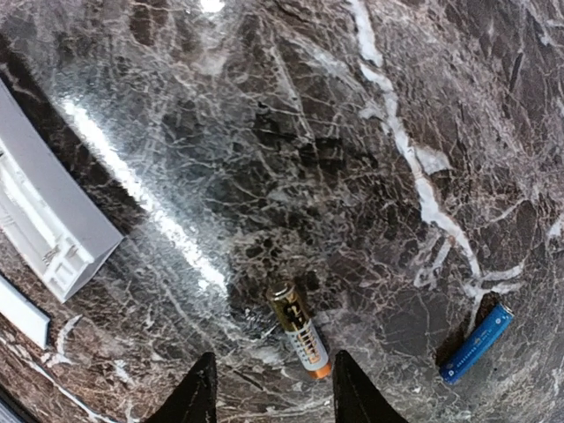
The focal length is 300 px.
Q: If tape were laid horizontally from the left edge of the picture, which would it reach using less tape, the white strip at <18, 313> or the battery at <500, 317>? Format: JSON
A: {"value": "the white strip"}
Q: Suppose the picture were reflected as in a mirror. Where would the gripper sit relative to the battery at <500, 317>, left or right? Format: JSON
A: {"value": "right"}
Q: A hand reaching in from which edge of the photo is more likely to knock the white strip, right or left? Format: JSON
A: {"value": "left"}
